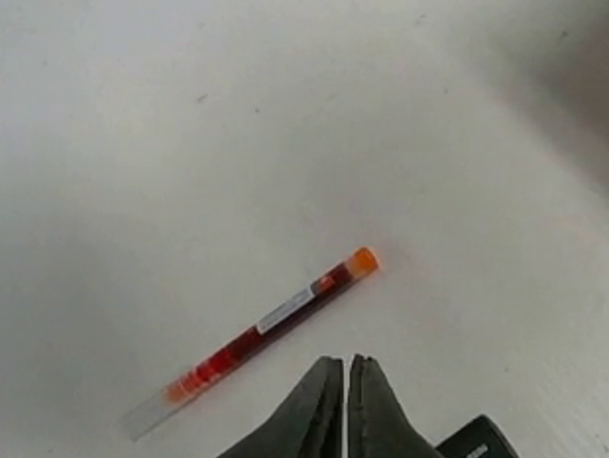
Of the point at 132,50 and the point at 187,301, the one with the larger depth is the point at 132,50.
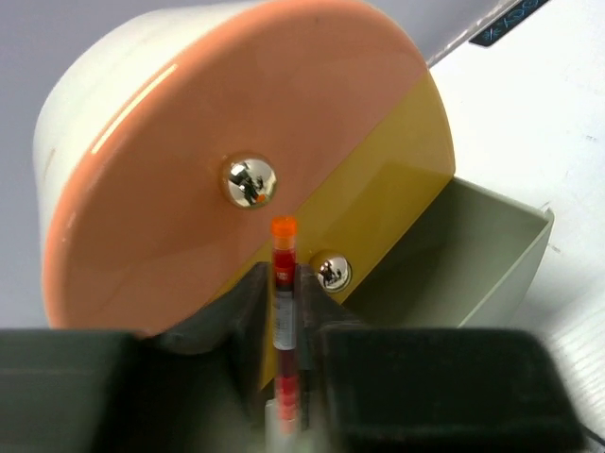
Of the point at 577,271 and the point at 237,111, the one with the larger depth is the point at 577,271.
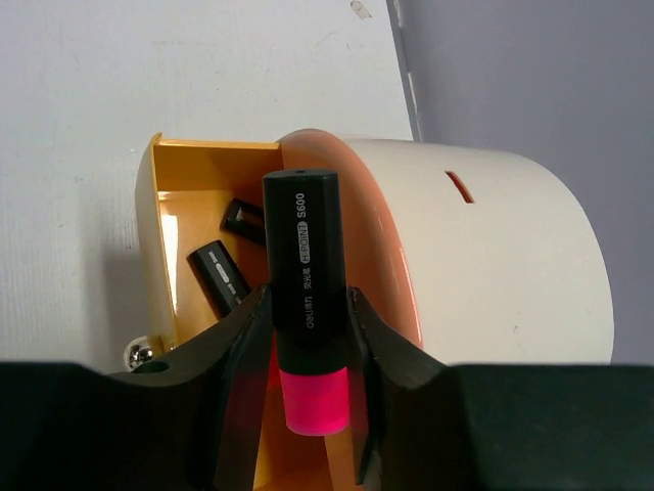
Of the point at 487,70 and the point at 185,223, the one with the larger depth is the point at 487,70.
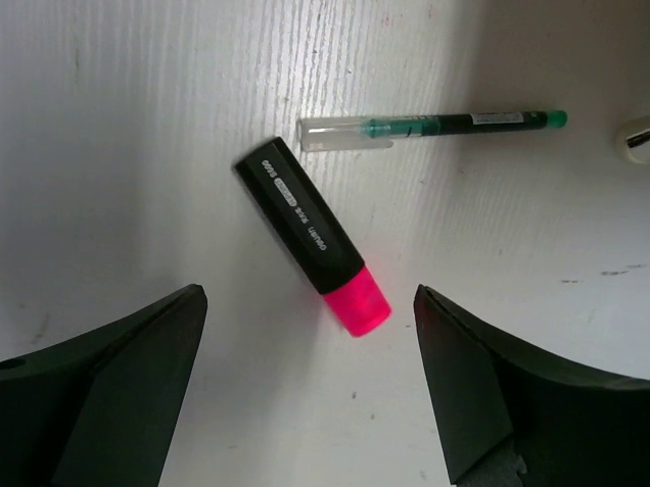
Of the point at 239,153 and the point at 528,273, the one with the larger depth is the point at 528,273.
